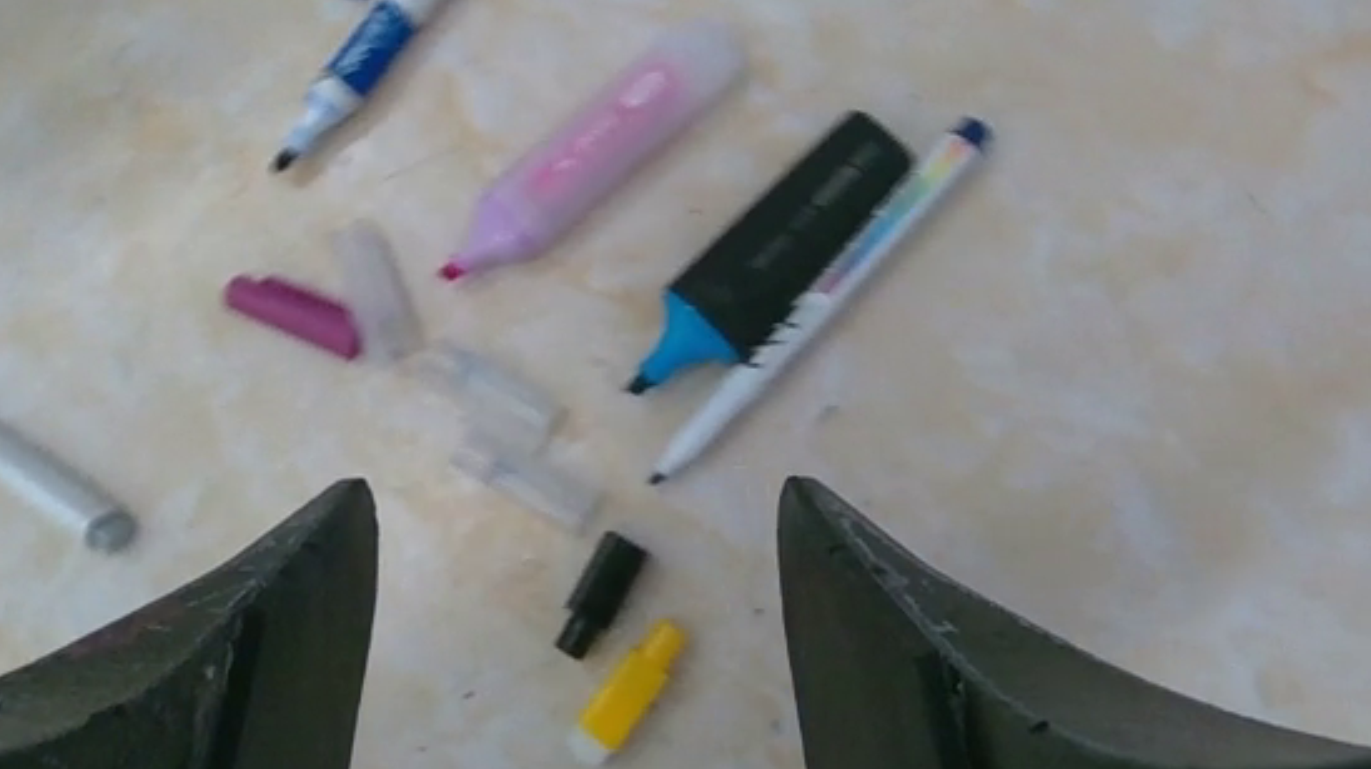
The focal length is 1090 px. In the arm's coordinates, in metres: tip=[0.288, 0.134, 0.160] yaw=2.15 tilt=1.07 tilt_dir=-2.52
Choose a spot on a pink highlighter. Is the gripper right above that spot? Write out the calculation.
Pink highlighter: pixel (665, 91)
Where the gripper would land: (631, 536)
Offset right in the image ≈ 0.010 m
Offset up in the image ≈ 0.121 m
Image right, in the arm's axes = (cos(yaw), sin(yaw)) = (cos(2.15), sin(2.15)) = (-0.547, 0.837)
Image up, in the arm's axes = (-sin(yaw), cos(yaw)) = (-0.837, -0.547)
Move = offset right * image right + offset up * image up = 0.010 * (-0.547, 0.837) + 0.121 * (-0.837, -0.547) = (-0.107, -0.058) m
Target = tip + move = (0.288, 0.134) + (-0.107, -0.058) = (0.181, 0.076) m
Distance to move = sqrt((-0.107)^2 + (-0.058)^2) = 0.122 m
Lined up (within 0.02 m)? 0.122 >= 0.02, so no
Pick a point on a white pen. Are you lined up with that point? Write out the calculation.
White pen: pixel (951, 159)
Where the gripper would land: (631, 536)
Offset right in the image ≈ 0.087 m
Offset up in the image ≈ 0.101 m
Image right, in the arm's axes = (cos(yaw), sin(yaw)) = (cos(2.15), sin(2.15)) = (-0.547, 0.837)
Image up, in the arm's axes = (-sin(yaw), cos(yaw)) = (-0.837, -0.547)
Move = offset right * image right + offset up * image up = 0.087 * (-0.547, 0.837) + 0.101 * (-0.837, -0.547) = (-0.132, 0.018) m
Target = tip + move = (0.288, 0.134) + (-0.132, 0.018) = (0.156, 0.152) m
Distance to move = sqrt((-0.132)^2 + 0.018^2) = 0.133 m
Lined up (within 0.02 m)? 0.133 >= 0.02, so no
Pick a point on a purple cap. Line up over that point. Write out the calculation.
Purple cap: pixel (279, 304)
Where the gripper would land: (631, 536)
Offset right in the image ≈ -0.100 m
Offset up in the image ≈ 0.065 m
Image right, in the arm's axes = (cos(yaw), sin(yaw)) = (cos(2.15), sin(2.15)) = (-0.547, 0.837)
Image up, in the arm's axes = (-sin(yaw), cos(yaw)) = (-0.837, -0.547)
Move = offset right * image right + offset up * image up = -0.100 * (-0.547, 0.837) + 0.065 * (-0.837, -0.547) = (0.000, -0.119) m
Target = tip + move = (0.288, 0.134) + (0.000, -0.119) = (0.288, 0.015) m
Distance to move = sqrt(0.000^2 + (-0.119)^2) = 0.119 m
Lined up before the move (within 0.02 m)? 0.119 >= 0.02, so no
